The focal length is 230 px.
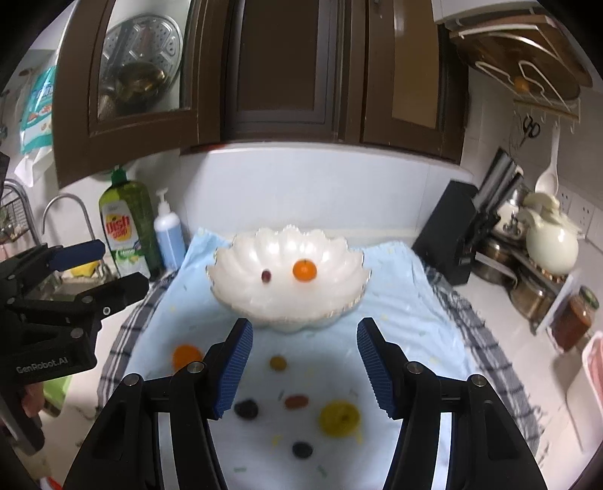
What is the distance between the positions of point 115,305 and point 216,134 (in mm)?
417

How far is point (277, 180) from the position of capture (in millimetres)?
475

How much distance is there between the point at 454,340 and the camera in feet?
1.05

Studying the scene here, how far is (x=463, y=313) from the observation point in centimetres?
39.1

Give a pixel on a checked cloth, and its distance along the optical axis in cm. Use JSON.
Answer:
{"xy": [486, 339], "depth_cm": 32.4}

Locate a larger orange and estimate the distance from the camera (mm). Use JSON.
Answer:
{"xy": [187, 356], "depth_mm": 264}

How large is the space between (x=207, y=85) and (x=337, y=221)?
0.43 m

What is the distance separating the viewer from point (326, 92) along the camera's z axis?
0.50 meters

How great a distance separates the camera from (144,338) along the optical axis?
30.2 centimetres

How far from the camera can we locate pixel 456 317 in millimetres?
383

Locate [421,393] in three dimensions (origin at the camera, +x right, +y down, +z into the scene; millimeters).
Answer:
(38, 44, 60)

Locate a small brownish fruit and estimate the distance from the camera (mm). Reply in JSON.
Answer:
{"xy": [278, 363], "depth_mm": 290}

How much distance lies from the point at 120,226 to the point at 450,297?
0.70m

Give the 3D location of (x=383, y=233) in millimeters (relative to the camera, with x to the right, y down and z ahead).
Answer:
(206, -66, 581)

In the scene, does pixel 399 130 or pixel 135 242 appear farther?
pixel 399 130

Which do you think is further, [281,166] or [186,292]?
[281,166]

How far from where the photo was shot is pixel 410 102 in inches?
18.49

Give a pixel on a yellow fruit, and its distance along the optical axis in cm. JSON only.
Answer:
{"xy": [339, 417], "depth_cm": 20.3}

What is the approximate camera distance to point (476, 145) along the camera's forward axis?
1.592ft

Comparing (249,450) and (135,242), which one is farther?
(135,242)

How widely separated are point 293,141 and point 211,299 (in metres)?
0.39
